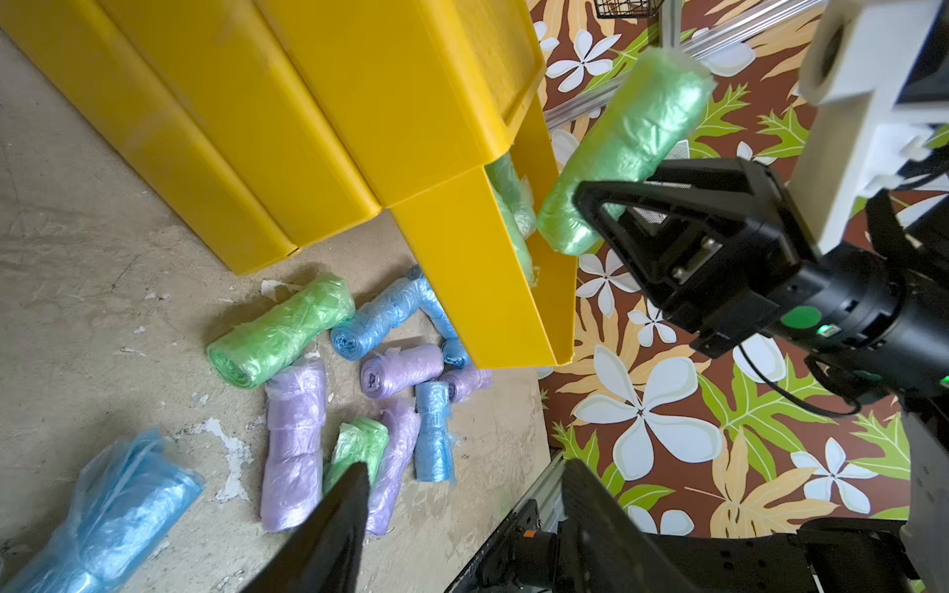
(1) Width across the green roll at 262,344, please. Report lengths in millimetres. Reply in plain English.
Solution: It measures about 37 millimetres.
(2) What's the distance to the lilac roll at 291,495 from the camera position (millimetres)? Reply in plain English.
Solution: It's 224 millimetres away.
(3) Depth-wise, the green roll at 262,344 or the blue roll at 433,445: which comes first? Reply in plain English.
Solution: The green roll is in front.
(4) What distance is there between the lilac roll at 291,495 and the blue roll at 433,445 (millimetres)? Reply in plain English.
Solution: I'd say 159 millimetres.
